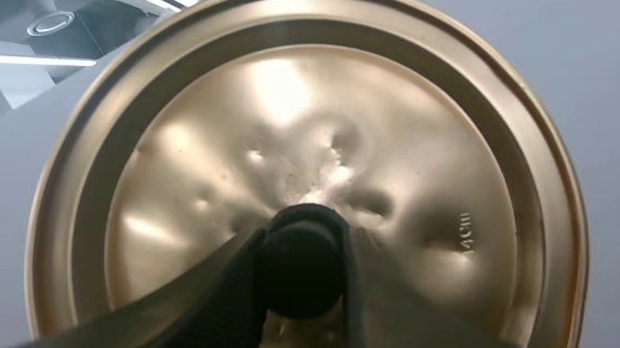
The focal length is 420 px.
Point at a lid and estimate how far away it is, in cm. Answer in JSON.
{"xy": [345, 97], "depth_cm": 14.1}
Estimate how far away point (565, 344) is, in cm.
13.4
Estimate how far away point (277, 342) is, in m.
0.13
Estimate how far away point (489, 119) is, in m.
0.14
